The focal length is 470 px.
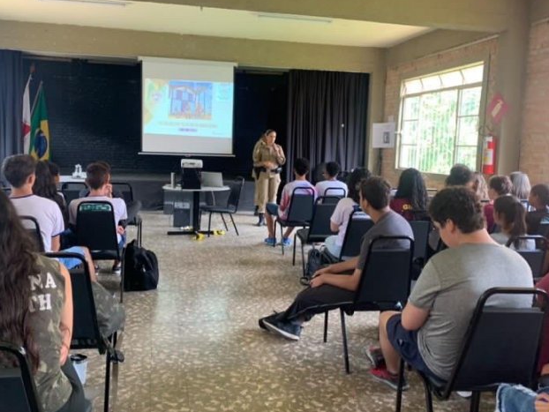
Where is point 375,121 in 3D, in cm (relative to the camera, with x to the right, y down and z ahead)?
(191, -161, 891)

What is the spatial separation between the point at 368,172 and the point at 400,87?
521 centimetres

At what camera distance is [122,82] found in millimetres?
8681

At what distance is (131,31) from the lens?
24.5 ft

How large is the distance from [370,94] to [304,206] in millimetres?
4745

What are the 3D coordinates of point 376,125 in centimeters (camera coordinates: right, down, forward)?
(186, -147, 858)

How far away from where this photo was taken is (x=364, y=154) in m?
9.33

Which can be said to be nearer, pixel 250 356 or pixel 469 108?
pixel 250 356

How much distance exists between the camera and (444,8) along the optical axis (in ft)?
17.4

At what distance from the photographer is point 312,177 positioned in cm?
906

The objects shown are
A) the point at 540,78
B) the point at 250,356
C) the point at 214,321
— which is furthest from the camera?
the point at 540,78

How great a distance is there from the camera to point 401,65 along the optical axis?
8.24 m

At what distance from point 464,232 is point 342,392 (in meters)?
1.08

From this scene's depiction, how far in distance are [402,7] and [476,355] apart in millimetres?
4513

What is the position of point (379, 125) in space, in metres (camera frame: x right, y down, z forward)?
(1.90, -1.45, 8.51)

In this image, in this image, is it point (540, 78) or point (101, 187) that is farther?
point (540, 78)

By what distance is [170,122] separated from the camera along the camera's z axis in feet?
25.9

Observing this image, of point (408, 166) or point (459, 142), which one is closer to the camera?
point (459, 142)

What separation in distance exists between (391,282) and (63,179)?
475 cm

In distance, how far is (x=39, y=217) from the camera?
8.88 feet

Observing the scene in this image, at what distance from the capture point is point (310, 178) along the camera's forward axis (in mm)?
9008

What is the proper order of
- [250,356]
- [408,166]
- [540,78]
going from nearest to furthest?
[250,356], [540,78], [408,166]

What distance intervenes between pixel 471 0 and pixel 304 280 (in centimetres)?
378
